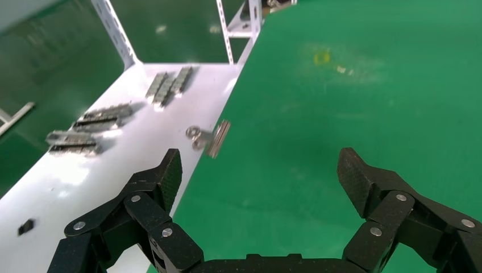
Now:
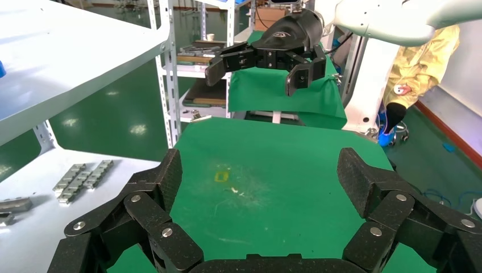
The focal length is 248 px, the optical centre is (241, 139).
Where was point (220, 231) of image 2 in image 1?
[335, 107]
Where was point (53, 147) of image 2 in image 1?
[134, 63]
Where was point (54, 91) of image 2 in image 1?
out of view
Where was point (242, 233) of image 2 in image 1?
[363, 108]
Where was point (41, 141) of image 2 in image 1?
[122, 57]
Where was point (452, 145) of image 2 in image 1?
out of view
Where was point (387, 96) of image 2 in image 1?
out of view
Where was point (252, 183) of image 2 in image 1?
[361, 61]
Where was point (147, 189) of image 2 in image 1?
on the gripper
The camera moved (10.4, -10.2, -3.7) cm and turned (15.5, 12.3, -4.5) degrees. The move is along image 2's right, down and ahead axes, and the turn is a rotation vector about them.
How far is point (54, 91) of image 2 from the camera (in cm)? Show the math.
Match in image 1: out of view, so can't triangulate
Estimated depth ≈ 31.5 cm
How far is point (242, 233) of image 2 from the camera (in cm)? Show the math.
Match in image 1: (363, 108)
Lens distortion: small
With the camera's turn undone = (363, 108) rotated by (-15.5, -12.3, 4.5) degrees = (302, 183)
Disparity in x = 302 - 242 = 60 px
Pixels from centre = 302 - 241 = 61 px
Depth = (focal length * move right - pixels from centre * move ahead) / disparity = (248 * 10.4 - 61 * (-3.7)) / 60 = (2579.2 - (-225.7)) / 60 = 2804.9 / 60 = 46.7 cm
